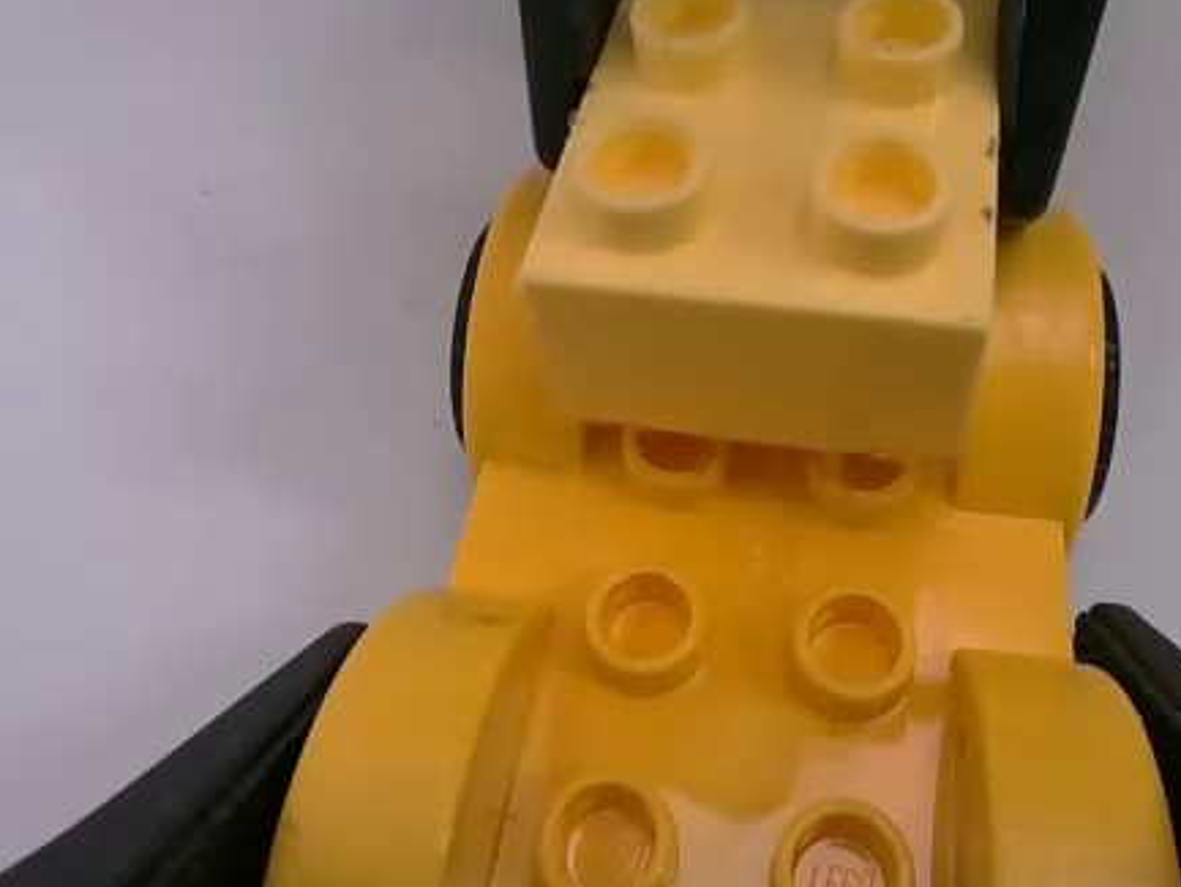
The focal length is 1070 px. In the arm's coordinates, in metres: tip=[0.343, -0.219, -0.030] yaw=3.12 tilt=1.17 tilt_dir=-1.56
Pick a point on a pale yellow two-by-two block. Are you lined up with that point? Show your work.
Pale yellow two-by-two block: pixel (756, 320)
Spot straight below the gripper: (724, 675)
Gap right in the picture ≈ 0.005 m
Gap up in the picture ≈ 0.011 m
Picture right, in the arm's axes = (cos(yaw), sin(yaw)) = (cos(3.12), sin(3.12)) = (-1.000, 0.022)
Picture up, in the arm's axes = (-sin(yaw), cos(yaw)) = (-0.022, -1.000)
Move = gap right × picture right + gap up × picture up = 0.005 × (-1.000, 0.022) + 0.011 × (-0.022, -1.000) = (-0.005, -0.011) m
Target = tip + move = (0.343, -0.219) + (-0.005, -0.011) = (0.338, -0.230) m
Distance to move = √((-0.005)² + (-0.011)²) = 0.012 m
Lined up (within 0.02 m)? 0.012 < 0.02, so yes
